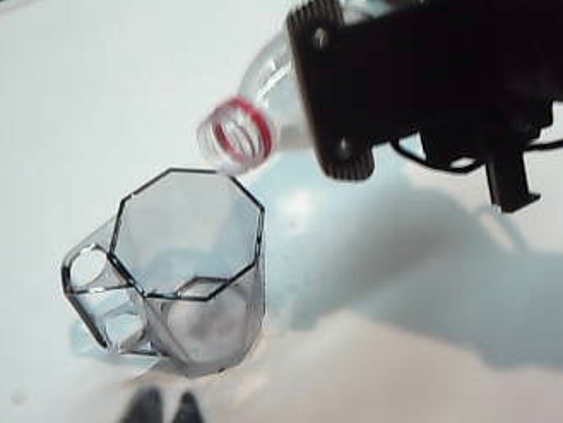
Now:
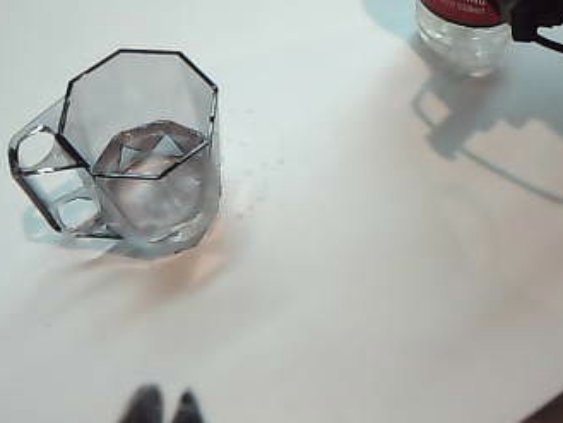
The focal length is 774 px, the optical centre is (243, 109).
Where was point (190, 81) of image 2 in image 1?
[238, 202]
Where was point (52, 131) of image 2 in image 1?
[104, 249]
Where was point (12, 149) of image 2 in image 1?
[65, 267]
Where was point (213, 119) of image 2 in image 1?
[259, 239]
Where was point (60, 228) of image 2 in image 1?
[106, 344]
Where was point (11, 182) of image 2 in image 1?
[62, 299]
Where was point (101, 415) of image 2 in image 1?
out of view
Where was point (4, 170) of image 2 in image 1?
[56, 288]
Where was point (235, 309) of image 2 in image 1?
out of view
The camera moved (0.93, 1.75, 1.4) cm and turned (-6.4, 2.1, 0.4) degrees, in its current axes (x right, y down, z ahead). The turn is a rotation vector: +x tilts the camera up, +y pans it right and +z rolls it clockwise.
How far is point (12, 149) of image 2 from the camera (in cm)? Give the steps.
In image 1: (65, 267)
Lens distortion: small
With the camera's turn undone = (65, 267) rotated by (6.4, -2.1, -0.4) degrees = (39, 181)
Shift in y = 181 - 149 = 32 px
Pixels from centre = 181 - 109 = 72 px
Depth = (focal length * move down - pixels from centre * move ahead) / shift = (774 * 1.75 - 72 * 1.4) / 32 = (1354.5 - 100.8) / 32 = 1253.7 / 32 = 39.2 cm
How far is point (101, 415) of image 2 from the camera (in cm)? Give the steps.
In image 1: out of view, so can't triangulate
Estimated depth ≈ 40.4 cm
